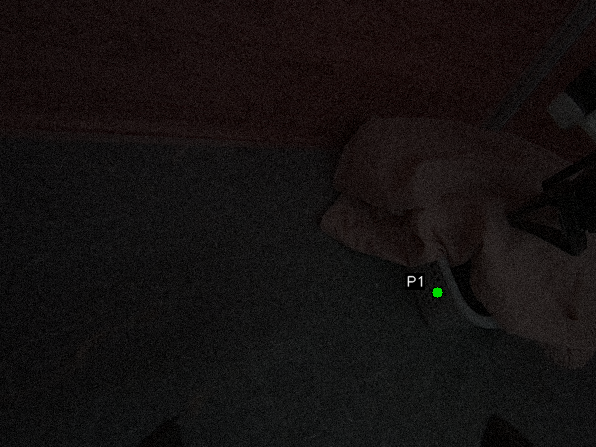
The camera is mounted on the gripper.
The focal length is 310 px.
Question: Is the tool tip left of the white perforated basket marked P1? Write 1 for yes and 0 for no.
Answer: 1

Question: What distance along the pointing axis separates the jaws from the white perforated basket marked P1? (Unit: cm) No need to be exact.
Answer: 29 centimetres.

